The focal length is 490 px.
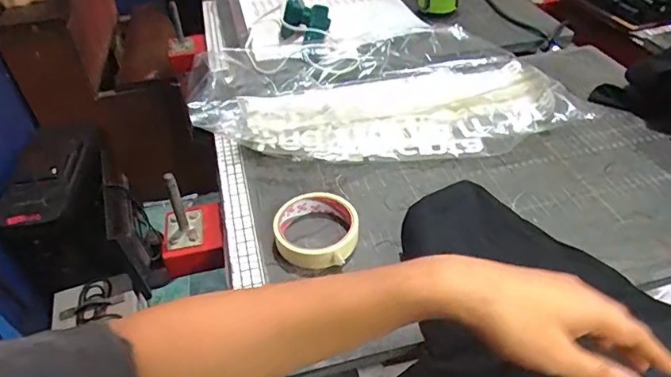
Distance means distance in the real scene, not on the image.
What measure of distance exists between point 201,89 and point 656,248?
583mm

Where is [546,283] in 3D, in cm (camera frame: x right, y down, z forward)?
(14.2, 6.4, 32.8)

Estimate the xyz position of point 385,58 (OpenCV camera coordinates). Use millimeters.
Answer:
(80, -207, 773)

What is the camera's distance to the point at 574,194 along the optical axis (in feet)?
1.87

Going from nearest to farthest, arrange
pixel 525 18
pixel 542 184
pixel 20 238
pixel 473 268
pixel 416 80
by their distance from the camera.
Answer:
pixel 473 268 → pixel 542 184 → pixel 416 80 → pixel 525 18 → pixel 20 238

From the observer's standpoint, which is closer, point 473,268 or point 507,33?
point 473,268

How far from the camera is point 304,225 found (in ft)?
1.81

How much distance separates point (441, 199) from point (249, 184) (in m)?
0.24

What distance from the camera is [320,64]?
75.4 centimetres

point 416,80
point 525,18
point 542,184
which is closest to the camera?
point 542,184

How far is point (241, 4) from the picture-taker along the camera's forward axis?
104.7cm

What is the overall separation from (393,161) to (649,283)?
0.30m

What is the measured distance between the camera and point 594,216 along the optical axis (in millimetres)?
547

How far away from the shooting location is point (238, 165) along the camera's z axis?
0.64 meters

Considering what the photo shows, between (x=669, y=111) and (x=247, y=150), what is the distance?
55.9cm

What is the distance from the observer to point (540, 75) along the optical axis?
26.11 inches

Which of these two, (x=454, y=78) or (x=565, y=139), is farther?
(x=454, y=78)

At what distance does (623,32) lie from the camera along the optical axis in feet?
3.04

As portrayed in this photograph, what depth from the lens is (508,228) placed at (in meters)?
0.53

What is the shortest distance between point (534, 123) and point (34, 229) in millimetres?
1246

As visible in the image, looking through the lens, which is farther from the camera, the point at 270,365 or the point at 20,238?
the point at 20,238

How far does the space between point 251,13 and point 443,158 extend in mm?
595

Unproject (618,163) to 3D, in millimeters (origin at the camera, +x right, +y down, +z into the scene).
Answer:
(353, -31, 609)
